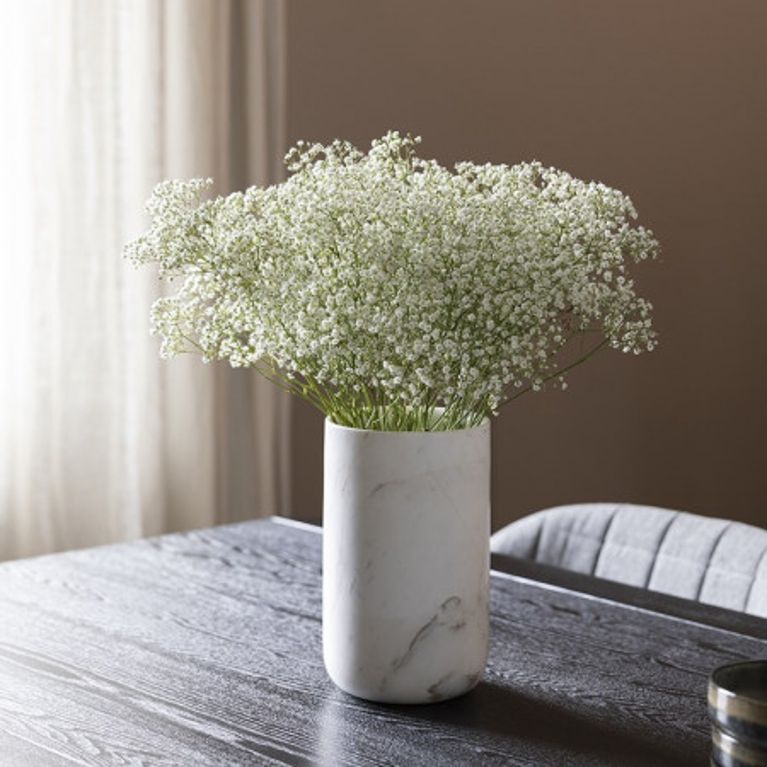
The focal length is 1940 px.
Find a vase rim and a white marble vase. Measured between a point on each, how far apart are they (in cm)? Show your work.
Vase rim: at (411, 433), depth: about 175.0 cm
White marble vase: at (404, 561), depth: about 176.3 cm
Gap across the image: about 11.7 cm
Depth gap = 176.3 - 175.0 = 1.3 cm
Distance = sqrt(gap across the image^2 + depth gap^2) = sqrt(11.7^2 + 1.3^2) = 11.8 cm
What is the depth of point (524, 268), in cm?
168.2
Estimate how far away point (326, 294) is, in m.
1.708
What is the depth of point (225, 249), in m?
1.714
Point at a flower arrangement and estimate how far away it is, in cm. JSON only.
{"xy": [397, 280], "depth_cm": 168.6}
